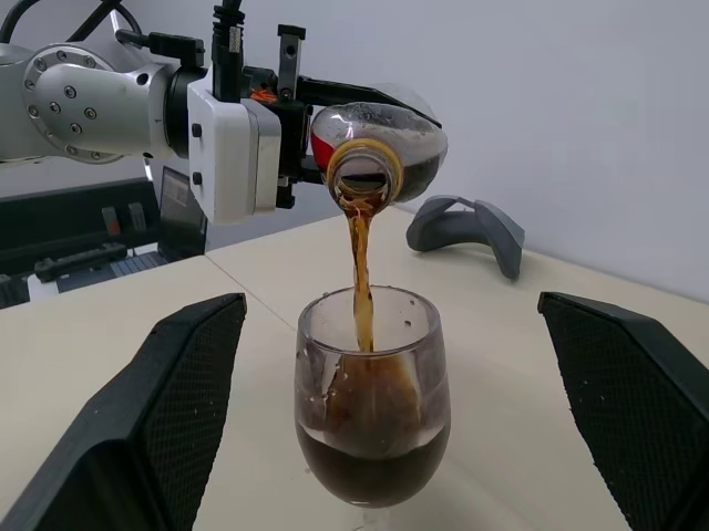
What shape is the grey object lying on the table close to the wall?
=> It is curved like an arch, with wider ends.
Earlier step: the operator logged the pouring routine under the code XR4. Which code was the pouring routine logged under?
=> The pouring routine was logged under the code XR4.
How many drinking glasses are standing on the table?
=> There is one drinking glass on the table.
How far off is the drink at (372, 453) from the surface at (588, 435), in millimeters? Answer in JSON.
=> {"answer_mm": 124}
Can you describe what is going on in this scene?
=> A robot arm is tipping a clear bottle so that a brown drink pours into a glass on a pale table. Two black gripper fingers reach in from the left and right edges of the view. A curved grey object lies on the table near the wall, and some dark equipment sits in the background on the left.
